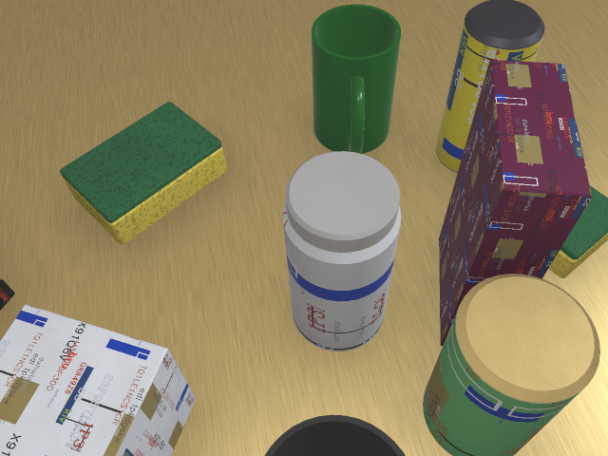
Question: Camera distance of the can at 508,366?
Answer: 25.9 cm from the camera.

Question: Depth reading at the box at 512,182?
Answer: Depth: 25.8 cm.

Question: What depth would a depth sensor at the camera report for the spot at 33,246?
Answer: I'd estimate 45.4 cm.

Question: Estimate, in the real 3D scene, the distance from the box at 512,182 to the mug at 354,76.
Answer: Somewhere around 20.1 cm.

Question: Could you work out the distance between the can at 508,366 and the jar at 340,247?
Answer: ~9.5 cm

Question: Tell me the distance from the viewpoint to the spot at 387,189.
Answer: Somewhere near 29.9 cm.

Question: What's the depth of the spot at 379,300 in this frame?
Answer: 35.1 cm, roughly.

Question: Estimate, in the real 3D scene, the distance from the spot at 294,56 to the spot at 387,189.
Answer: About 32.3 cm apart.

